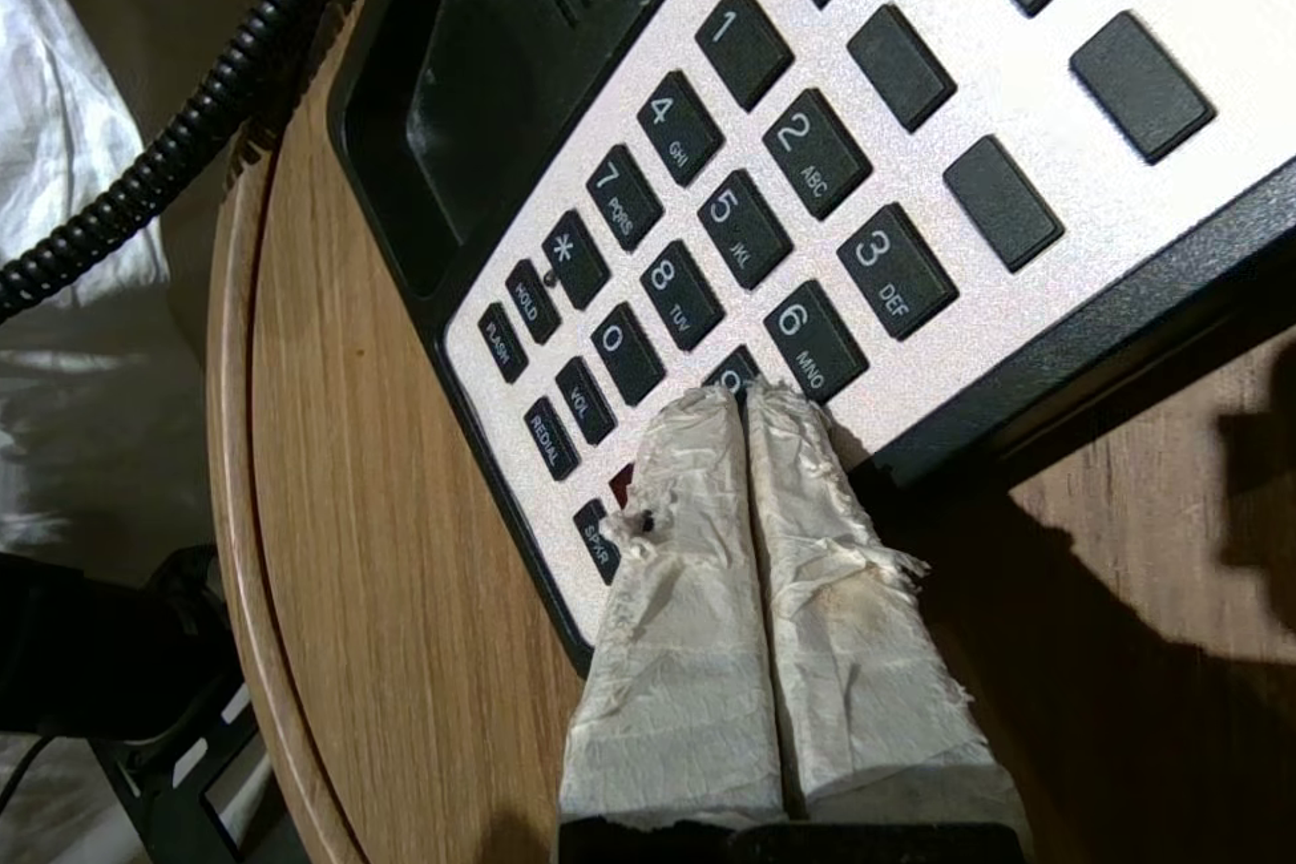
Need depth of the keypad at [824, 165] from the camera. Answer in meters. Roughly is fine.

0.12 meters

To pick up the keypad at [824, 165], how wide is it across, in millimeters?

10 millimeters

